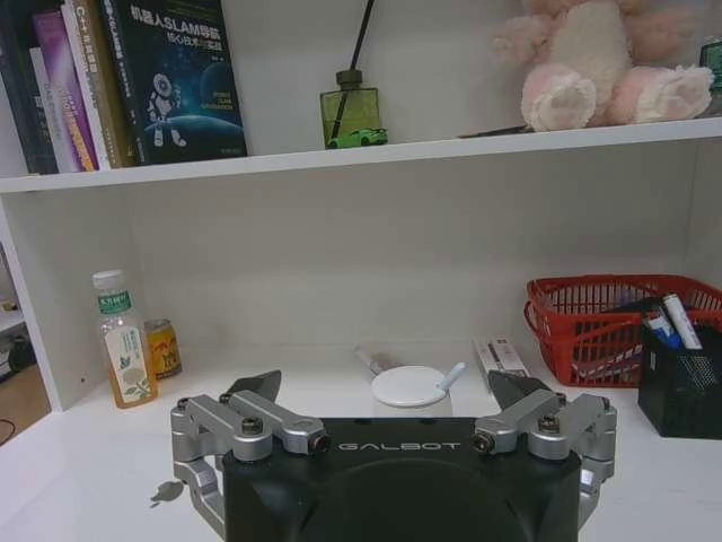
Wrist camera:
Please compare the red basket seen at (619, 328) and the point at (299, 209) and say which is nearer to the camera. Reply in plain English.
It looks like the red basket seen at (619, 328) is nearer.
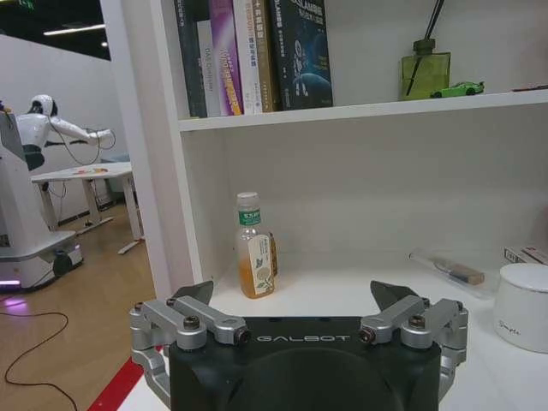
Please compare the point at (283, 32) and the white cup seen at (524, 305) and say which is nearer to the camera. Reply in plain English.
It looks like the white cup seen at (524, 305) is nearer.
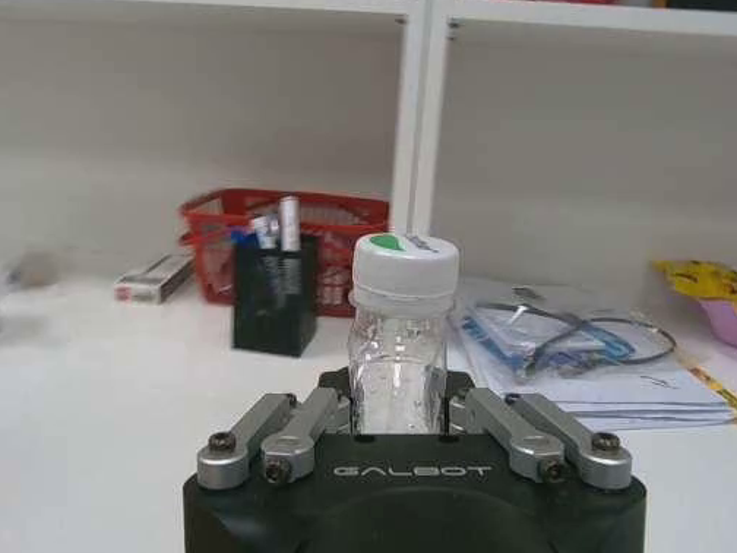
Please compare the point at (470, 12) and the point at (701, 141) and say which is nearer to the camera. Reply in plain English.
It looks like the point at (470, 12) is nearer.
